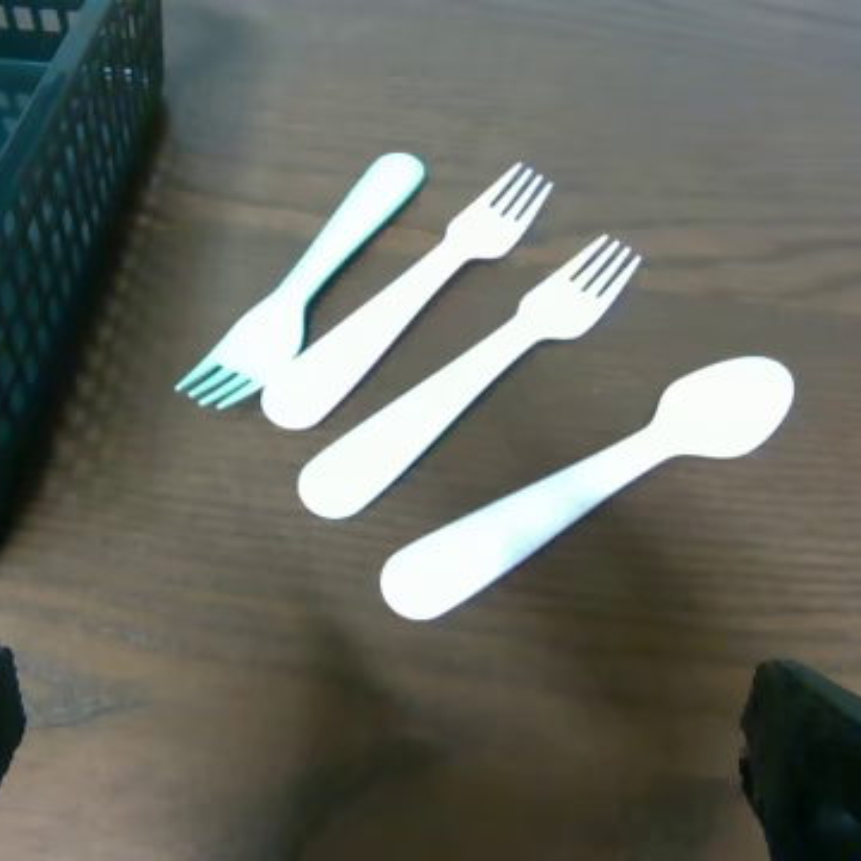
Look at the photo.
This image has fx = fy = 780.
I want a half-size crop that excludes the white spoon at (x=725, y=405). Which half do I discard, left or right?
right
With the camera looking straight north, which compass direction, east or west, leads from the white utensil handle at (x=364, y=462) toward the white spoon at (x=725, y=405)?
east
